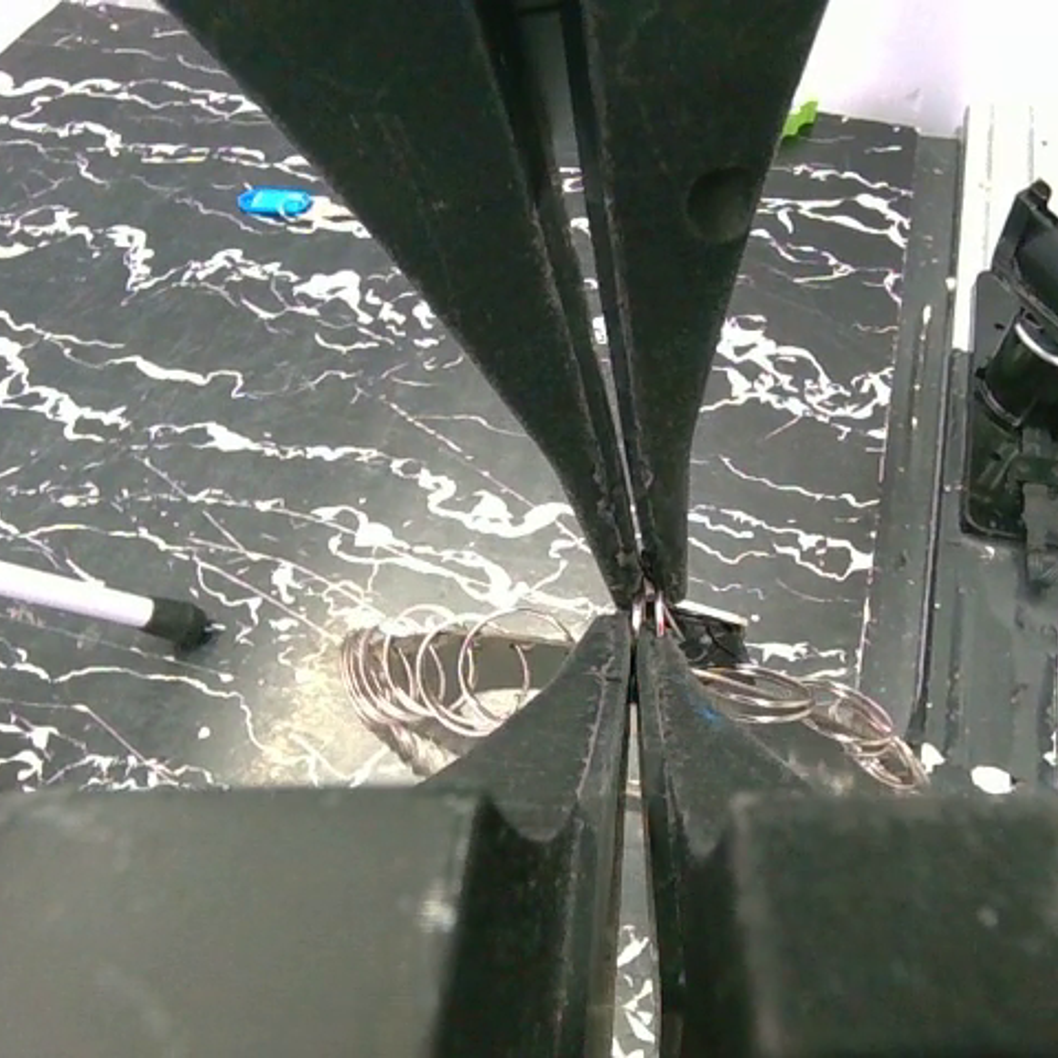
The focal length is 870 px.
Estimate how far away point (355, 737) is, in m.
0.394
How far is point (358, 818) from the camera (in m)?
0.035
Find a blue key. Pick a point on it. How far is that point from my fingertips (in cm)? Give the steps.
Where the fingertips would meet: at (631, 641), depth ≈ 14.9 cm
Blue key: at (265, 199), depth ≈ 57.8 cm
Ahead = object depth - fingertip depth = 57.8 - 14.9 = 42.9 cm
Right of the fingertips ≈ -25.3 cm
Down from the fingertips ≈ -24.5 cm
Distance = √(ahead² + right² + down²) = √(42.9² + (-25.3)² + (-24.5)²) = 55.5 cm
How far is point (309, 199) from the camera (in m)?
0.580
